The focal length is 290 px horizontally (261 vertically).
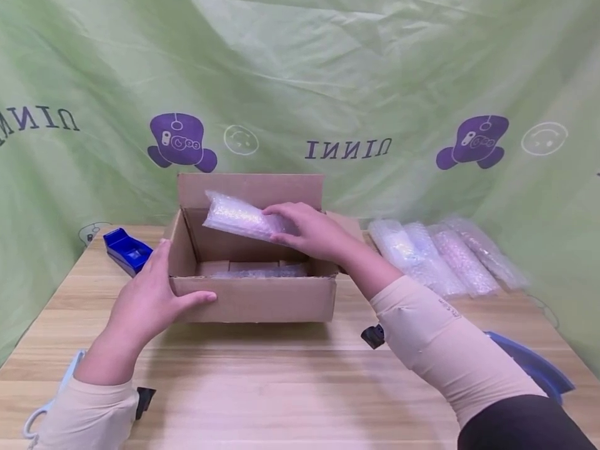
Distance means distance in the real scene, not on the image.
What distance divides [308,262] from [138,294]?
1.226 feet

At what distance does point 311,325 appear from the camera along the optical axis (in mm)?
575

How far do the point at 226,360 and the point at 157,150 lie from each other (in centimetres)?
45.4

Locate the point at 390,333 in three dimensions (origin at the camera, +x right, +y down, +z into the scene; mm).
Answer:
(115, 154, 383)

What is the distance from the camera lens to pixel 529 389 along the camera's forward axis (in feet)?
1.027

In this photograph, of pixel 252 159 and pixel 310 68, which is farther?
pixel 252 159

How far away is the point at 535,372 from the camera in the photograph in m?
0.471

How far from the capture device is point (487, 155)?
2.231 feet

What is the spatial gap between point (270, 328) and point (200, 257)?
0.225m

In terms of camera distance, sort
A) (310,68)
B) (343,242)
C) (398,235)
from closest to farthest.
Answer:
1. (343,242)
2. (310,68)
3. (398,235)

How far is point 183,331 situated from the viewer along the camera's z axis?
0.536 m

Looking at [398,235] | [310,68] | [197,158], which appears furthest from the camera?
[398,235]

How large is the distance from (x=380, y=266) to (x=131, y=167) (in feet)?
1.820

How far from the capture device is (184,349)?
0.498 metres

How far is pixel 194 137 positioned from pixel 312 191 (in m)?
0.259

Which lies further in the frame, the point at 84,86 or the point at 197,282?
the point at 84,86

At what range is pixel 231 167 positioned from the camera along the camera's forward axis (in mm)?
604

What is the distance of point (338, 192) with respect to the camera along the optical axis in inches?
26.89

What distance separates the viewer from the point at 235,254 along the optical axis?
2.092 feet

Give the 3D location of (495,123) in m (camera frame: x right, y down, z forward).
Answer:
(0.396, -0.230, 0.634)

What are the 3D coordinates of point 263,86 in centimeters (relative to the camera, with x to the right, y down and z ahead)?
(-6.0, -25.1, 47.4)

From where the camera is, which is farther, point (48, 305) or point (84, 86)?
point (48, 305)

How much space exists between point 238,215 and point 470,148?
0.534 m
